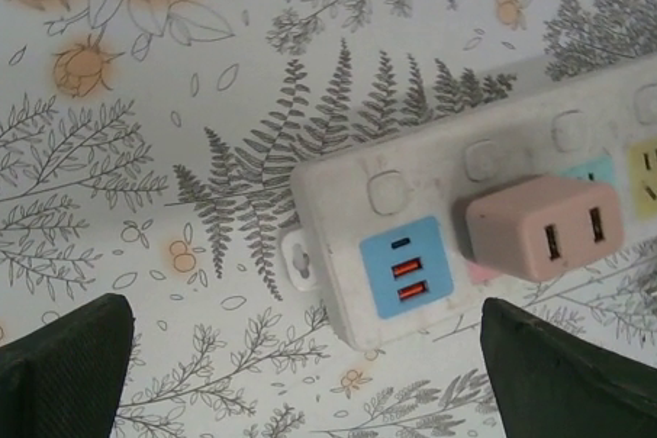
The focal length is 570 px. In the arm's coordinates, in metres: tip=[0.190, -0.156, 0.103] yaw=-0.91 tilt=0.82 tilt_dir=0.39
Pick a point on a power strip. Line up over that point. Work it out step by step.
Power strip: at (644, 125)
Spot straight below the gripper: (245, 261)
Gap right in the picture ~ 0.168 m
Gap up in the picture ~ 0.057 m
Picture right, in the arm's axes = (cos(yaw), sin(yaw)) = (cos(-0.91), sin(-0.91)) = (0.614, -0.790)
Picture up, in the arm's axes = (-sin(yaw), cos(yaw)) = (0.790, 0.614)
Move = gap right * picture right + gap up * picture up = 0.168 * (0.614, -0.790) + 0.057 * (0.790, 0.614) = (0.148, -0.098) m
New position = tip + move = (0.190, -0.156) + (0.148, -0.098) = (0.338, -0.254) m
Length of the move = sqrt(0.148**2 + (-0.098)**2) = 0.178 m
Lined up to begin with (within 0.02 m)? 0.178 >= 0.02, so no
